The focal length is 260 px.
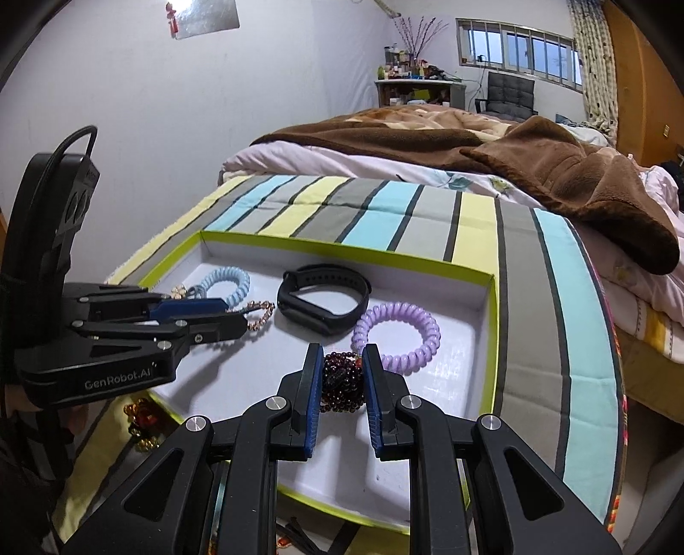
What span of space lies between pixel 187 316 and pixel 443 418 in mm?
140

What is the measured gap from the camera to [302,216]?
29.8 cm

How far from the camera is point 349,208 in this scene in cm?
29.6

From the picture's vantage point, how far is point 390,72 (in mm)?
1811

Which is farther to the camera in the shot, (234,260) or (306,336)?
(234,260)

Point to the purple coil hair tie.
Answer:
(397, 337)

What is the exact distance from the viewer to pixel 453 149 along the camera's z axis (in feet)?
1.82

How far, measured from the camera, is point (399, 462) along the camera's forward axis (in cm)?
10.9

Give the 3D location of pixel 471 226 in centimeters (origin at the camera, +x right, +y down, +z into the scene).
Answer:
(13.7, -6.3, 24.6)

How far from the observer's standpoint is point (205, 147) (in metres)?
1.10

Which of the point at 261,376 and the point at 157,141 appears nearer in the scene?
the point at 261,376

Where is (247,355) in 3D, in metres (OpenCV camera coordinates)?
(-0.063, 0.047, 0.167)

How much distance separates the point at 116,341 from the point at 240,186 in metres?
0.39

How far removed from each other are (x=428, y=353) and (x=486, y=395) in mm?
49

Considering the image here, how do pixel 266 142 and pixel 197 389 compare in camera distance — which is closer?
pixel 197 389

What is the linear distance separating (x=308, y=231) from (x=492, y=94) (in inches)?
97.28

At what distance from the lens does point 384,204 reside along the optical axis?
28.9 centimetres

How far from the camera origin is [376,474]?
0.11 meters

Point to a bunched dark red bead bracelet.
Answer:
(343, 379)
